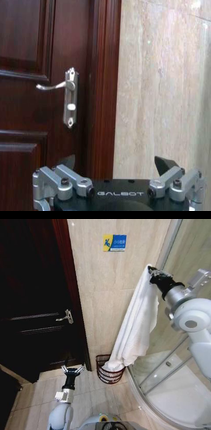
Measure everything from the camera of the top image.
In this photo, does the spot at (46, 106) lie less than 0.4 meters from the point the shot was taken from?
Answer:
no
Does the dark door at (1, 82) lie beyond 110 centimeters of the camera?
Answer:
no
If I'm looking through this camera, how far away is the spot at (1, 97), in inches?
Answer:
19.7
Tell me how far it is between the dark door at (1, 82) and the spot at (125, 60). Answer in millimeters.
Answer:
378
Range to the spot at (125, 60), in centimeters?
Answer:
50.0
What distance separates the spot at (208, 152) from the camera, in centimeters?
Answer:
58.1
